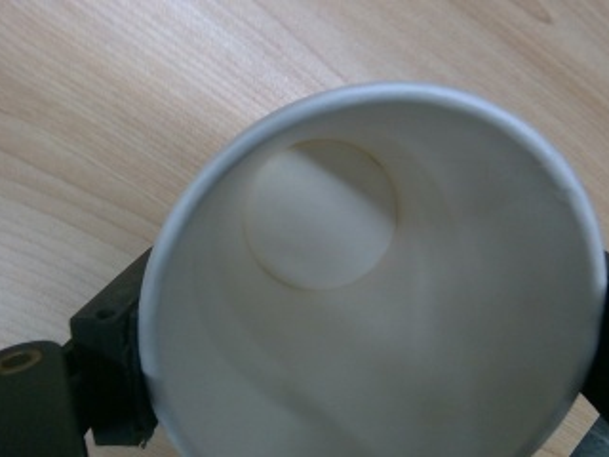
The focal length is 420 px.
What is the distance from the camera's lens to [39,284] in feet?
0.564

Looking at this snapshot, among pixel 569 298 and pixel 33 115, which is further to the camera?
pixel 33 115

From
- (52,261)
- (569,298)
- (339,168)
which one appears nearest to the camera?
(569,298)

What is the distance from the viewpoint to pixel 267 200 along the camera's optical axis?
15.3cm

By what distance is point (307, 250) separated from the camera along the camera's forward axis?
15.3 cm

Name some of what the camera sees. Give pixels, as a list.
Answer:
- held cup (377, 286)

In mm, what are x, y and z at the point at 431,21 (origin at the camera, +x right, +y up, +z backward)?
(51, 84, -163)

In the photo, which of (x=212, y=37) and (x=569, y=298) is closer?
(x=569, y=298)

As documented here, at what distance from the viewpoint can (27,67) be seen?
0.160 m

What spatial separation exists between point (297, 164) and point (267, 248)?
0.032 meters

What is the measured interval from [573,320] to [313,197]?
0.096 m

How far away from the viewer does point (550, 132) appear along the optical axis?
172mm

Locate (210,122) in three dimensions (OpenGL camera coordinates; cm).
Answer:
(-3.7, 4.2, -16.5)

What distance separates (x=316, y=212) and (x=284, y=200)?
0.041 feet

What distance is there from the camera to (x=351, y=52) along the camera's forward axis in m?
0.164

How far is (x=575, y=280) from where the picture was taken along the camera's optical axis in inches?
2.78

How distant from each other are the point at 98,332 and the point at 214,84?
12.3cm

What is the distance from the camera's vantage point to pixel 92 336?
6.4 centimetres
